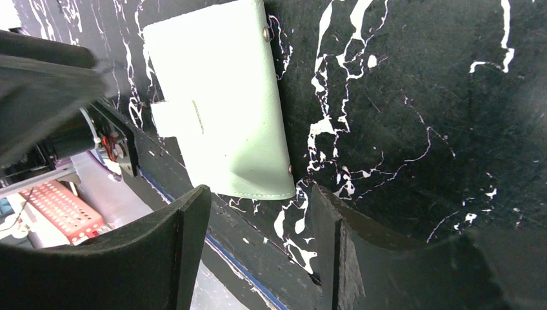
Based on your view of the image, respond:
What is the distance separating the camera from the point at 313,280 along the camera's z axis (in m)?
0.20

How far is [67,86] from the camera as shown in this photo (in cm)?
14.3

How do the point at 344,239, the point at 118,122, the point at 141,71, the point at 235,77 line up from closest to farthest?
the point at 344,239 → the point at 235,77 → the point at 141,71 → the point at 118,122

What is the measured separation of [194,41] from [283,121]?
62 mm

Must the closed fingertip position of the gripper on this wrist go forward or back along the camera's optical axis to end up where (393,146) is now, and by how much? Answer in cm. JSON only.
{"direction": "back", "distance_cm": 2.9}

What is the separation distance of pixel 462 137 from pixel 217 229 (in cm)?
22.4

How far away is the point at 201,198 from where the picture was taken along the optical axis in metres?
0.13

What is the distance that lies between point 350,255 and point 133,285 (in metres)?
0.06

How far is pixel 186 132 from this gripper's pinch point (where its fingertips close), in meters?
0.06

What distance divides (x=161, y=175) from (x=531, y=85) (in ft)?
1.02

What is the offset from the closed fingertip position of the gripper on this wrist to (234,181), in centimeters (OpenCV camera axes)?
(-1.6, -0.3, 2.3)

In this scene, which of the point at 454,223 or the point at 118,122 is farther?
the point at 118,122

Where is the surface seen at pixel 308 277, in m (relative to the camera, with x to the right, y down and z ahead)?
(0.024, 0.085, 0.200)

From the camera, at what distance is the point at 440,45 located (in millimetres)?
95

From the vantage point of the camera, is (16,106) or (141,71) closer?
(16,106)

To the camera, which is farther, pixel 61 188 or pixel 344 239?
pixel 61 188

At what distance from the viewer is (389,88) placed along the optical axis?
0.367ft

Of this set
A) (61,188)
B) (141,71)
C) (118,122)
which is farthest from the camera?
(61,188)

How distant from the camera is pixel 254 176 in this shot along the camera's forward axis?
16.3 cm

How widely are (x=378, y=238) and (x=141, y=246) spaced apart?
62mm

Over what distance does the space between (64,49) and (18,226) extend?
1298mm

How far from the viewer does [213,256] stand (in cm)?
29.4

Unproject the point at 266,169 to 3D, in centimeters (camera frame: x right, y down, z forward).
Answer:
(-0.4, 0.7, 15.8)

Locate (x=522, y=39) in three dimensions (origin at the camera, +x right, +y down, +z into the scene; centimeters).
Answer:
(7.3, -3.5, 8.2)

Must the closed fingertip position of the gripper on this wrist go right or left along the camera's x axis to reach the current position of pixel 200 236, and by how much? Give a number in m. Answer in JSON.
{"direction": "left", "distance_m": 0.025}

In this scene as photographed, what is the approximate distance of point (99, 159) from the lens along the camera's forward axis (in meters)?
0.45

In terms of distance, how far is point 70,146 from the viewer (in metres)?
0.34
